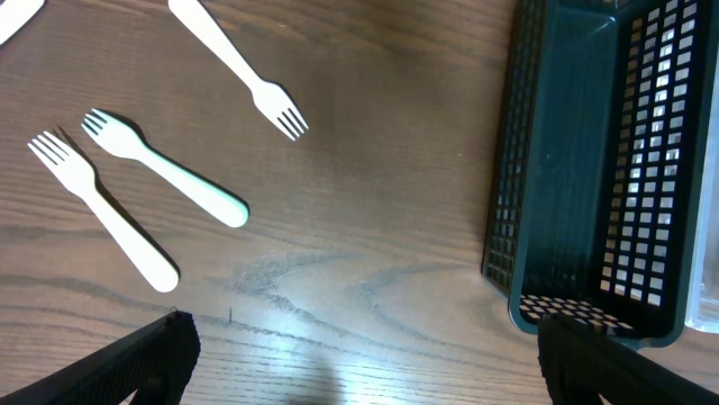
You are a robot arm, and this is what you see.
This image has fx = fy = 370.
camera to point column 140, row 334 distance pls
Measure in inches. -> 3.1 inches.
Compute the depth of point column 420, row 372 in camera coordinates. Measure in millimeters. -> 326 millimeters.
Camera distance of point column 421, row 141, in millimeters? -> 328 millimeters.
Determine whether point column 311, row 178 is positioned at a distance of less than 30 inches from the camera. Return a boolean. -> True
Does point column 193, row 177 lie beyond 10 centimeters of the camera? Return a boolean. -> True
